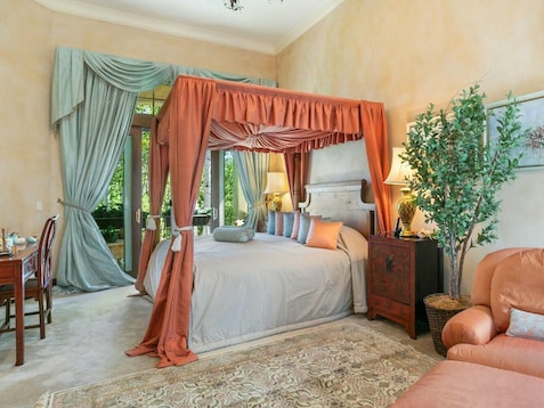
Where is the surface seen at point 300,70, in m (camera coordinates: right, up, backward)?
(0.48, 2.18, -5.88)

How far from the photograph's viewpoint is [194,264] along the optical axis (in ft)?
10.7

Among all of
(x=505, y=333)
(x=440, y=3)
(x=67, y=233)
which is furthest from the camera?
(x=67, y=233)

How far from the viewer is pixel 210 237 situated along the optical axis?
4874 mm

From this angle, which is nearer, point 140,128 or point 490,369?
point 490,369

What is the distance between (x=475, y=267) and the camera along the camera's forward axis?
314 cm

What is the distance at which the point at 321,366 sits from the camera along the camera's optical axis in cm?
267

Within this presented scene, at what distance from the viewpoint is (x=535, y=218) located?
2628 mm

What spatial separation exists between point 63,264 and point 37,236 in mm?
497

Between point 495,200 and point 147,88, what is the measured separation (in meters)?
4.84

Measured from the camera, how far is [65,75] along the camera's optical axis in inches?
201

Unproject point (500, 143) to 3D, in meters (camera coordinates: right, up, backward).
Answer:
(1.66, 0.44, -2.51)

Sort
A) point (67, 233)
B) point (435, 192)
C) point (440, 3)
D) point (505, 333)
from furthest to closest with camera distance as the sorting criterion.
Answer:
point (67, 233)
point (440, 3)
point (435, 192)
point (505, 333)

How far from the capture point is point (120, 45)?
5.59 metres

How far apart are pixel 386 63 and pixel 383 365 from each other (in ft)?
10.4

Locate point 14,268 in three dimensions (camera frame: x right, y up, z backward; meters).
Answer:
(-1.92, -0.48, -2.94)

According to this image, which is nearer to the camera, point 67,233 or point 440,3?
point 440,3

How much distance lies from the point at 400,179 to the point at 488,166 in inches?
38.0

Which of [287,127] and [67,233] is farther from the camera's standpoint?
[67,233]

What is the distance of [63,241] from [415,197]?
4587 mm

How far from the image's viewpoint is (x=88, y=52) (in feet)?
17.1

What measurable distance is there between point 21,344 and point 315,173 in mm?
3835

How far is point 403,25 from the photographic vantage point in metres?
3.80
